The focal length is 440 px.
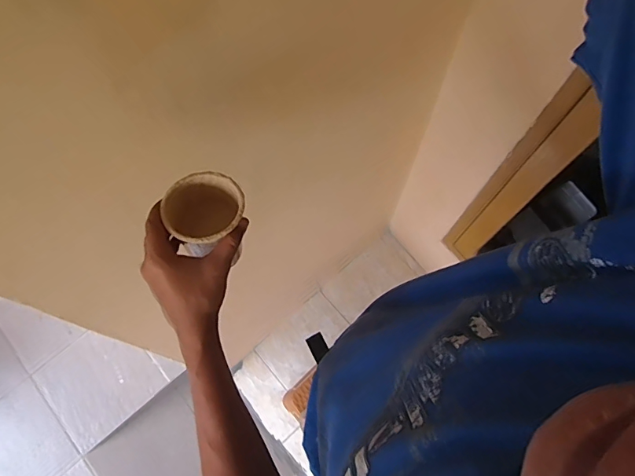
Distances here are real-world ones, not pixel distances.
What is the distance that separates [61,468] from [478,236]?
6.005 feet

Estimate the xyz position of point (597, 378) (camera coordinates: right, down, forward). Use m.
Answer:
(0.141, 0.071, 0.222)

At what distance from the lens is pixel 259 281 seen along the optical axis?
201.3cm

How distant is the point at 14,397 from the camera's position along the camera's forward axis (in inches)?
70.21

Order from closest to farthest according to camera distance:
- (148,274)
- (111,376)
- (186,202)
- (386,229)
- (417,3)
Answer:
(148,274)
(186,202)
(417,3)
(111,376)
(386,229)

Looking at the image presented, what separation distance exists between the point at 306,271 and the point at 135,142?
1529mm

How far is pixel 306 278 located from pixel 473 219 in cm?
82.8

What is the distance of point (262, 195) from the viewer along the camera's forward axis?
1.971 metres

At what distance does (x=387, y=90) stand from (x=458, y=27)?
368mm

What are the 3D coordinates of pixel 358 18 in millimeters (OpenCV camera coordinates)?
(128, -683, 1369)

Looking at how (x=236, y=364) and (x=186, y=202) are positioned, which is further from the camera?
(x=236, y=364)

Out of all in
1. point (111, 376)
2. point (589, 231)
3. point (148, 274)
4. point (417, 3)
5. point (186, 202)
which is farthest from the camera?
point (111, 376)

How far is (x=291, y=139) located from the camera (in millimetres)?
1823

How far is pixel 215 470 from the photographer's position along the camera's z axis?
17.04 inches

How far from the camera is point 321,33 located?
1.453m

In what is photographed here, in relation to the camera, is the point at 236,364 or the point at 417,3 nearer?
the point at 417,3

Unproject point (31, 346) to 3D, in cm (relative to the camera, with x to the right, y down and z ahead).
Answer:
(-122.3, 46.5, 187.9)

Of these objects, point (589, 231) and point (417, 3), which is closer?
point (589, 231)

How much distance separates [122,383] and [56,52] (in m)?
1.600

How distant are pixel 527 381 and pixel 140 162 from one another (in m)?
0.557

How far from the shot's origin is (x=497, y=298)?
31.3cm

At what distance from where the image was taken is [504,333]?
280 mm

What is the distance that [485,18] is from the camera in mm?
1158
